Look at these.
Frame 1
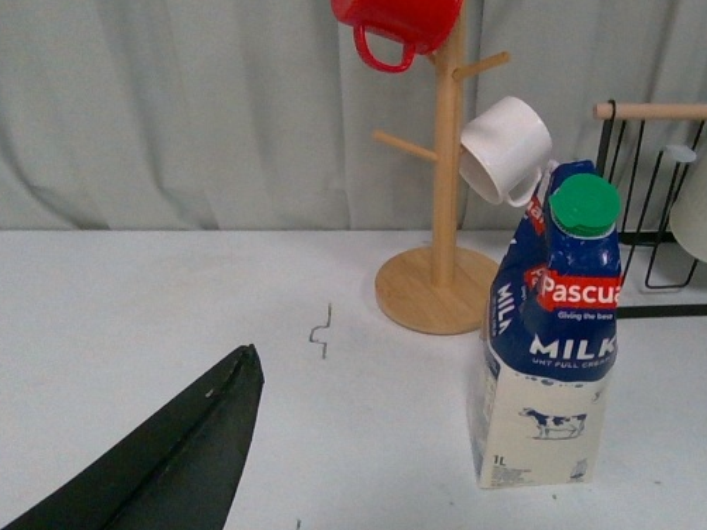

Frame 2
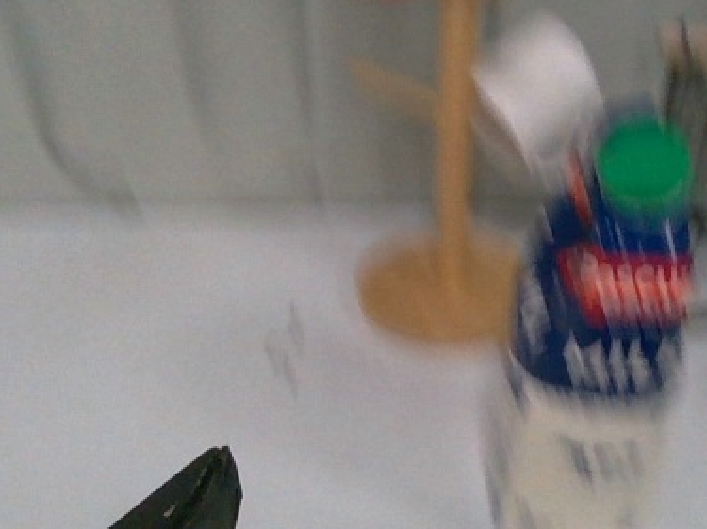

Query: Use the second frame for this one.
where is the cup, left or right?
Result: Right.
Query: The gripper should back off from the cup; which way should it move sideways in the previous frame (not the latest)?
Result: Left.
